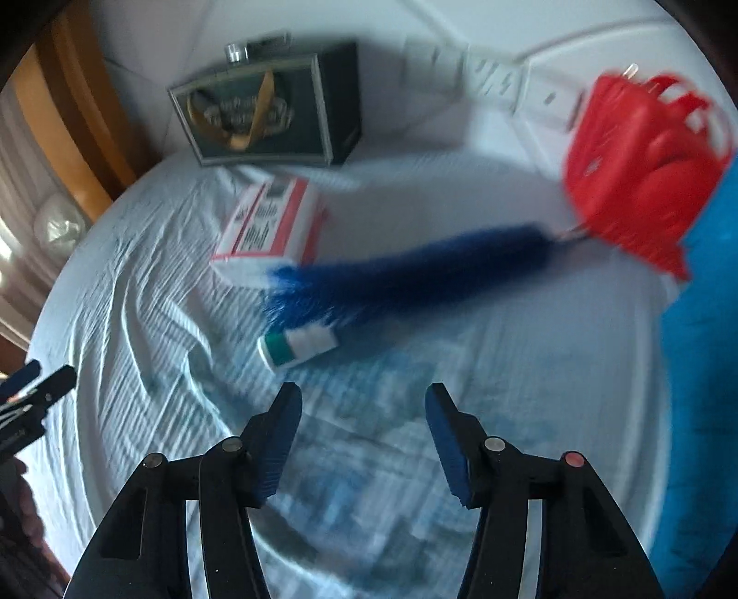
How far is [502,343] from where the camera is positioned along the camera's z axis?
0.785ft

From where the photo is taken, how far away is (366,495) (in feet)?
0.600

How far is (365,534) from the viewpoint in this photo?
166 millimetres

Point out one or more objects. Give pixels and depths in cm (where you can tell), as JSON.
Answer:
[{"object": "gold emblem", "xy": [272, 111], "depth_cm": 28.5}, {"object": "blue storage bin", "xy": [701, 346]}, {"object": "red plastic case", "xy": [646, 161]}, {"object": "blue bristly brush", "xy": [406, 277], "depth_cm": 24.3}]

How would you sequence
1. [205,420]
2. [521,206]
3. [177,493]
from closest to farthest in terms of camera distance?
[177,493] < [205,420] < [521,206]

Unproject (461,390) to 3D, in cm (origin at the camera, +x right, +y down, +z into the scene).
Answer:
(7.9, 6.9, 22.2)

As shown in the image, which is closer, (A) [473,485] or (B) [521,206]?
(A) [473,485]

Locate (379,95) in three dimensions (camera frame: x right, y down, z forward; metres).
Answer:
(0.018, -0.326, 0.344)

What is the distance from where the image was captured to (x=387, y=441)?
0.671ft

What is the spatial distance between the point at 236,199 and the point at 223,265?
164mm

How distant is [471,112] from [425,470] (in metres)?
0.450

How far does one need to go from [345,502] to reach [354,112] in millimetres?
481

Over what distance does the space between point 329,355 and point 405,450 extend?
0.338ft

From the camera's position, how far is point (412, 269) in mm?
244

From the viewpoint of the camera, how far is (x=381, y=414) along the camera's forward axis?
8.43 inches

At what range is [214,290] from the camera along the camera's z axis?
0.283m

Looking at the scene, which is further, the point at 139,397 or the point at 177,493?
the point at 139,397

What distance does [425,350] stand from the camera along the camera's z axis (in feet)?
0.787
